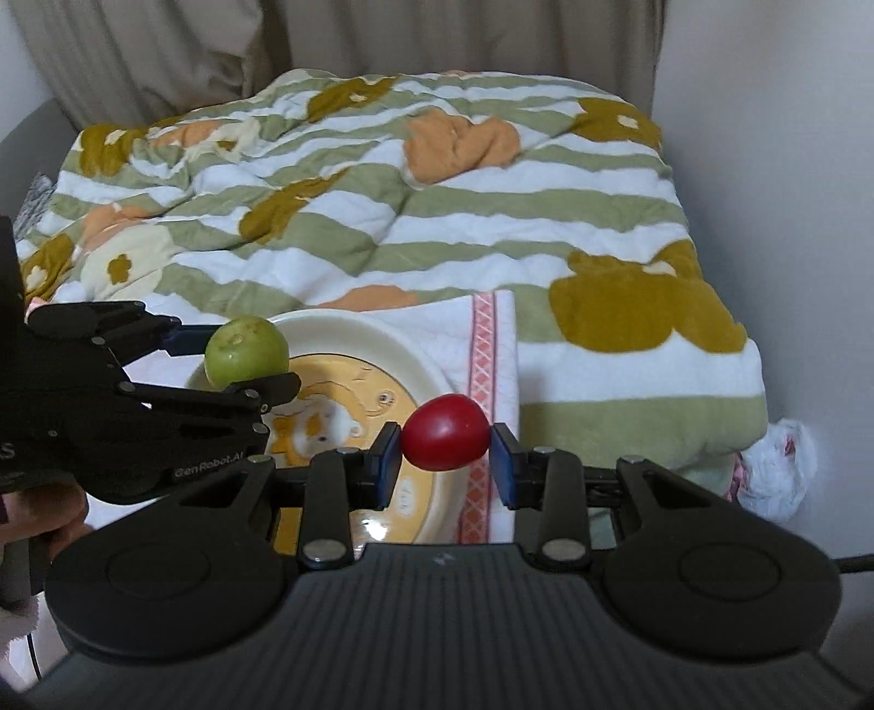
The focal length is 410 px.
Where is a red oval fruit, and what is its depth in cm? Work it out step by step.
Pixel: (446, 432)
Edges: (427, 401), (460, 467)
Span in the image = √((460 − 427)² + (467 − 401)²) = 74 px
Real span ≈ 2.6 cm
Distance from the camera = focal length × real span ÷ span in the image = 410 × 2.6 ÷ 74 = 14.4 cm
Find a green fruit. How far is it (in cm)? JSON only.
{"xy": [246, 353], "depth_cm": 20.0}
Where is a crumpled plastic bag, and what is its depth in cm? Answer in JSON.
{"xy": [776, 470], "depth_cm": 41.6}
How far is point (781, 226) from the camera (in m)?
0.472
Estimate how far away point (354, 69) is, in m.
1.081
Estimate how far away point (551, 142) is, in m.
0.705
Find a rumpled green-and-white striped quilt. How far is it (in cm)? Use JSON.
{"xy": [383, 219], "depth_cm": 62.8}
